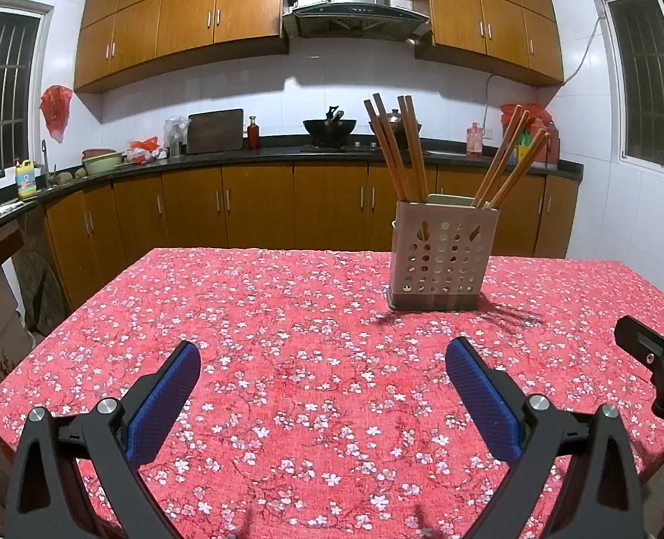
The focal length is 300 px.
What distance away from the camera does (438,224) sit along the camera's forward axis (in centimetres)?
32.8

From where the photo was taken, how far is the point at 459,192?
1488mm

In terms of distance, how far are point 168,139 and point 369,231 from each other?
1.522 meters

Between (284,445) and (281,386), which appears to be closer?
(284,445)

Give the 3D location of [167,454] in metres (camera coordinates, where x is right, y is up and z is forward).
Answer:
(-0.127, -0.147, 0.172)

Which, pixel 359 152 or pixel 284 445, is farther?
pixel 359 152

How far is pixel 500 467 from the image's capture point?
165 mm

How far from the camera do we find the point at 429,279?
0.362m

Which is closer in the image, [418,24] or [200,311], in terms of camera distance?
[200,311]

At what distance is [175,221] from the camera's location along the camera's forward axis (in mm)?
1493

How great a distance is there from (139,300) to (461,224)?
1.494 feet

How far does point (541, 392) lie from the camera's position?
0.747ft

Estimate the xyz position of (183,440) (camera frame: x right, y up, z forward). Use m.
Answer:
(-0.118, -0.140, 0.188)

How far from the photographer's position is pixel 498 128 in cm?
183.6

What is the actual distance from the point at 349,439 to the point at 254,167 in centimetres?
141.5

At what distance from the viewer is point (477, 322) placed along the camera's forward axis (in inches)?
13.65

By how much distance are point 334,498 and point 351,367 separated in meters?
0.141

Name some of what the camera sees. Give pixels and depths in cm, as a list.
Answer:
- wok (329, 128): 149.3 cm
- black counter (229, 157): 140.2 cm
- beige perforated utensil holder (442, 257): 35.1 cm
- red floral tablecloth (301, 329): 34.1 cm
